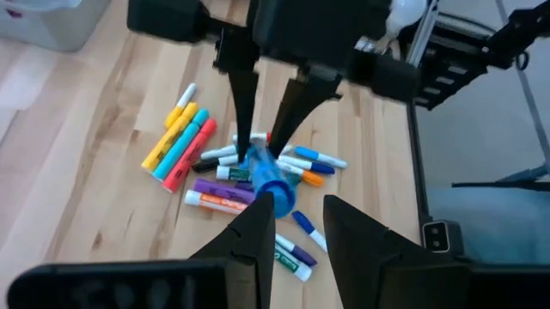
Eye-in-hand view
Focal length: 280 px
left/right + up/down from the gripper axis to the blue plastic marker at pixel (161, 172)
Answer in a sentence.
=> To line the gripper up with the blue plastic marker at pixel (161, 172) in its own frame, it should move 16.2 cm to the left and 8.6 cm down.
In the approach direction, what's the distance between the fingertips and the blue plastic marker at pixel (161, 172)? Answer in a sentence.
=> The approach depth from the fingertips to the blue plastic marker at pixel (161, 172) is about 23.5 cm.
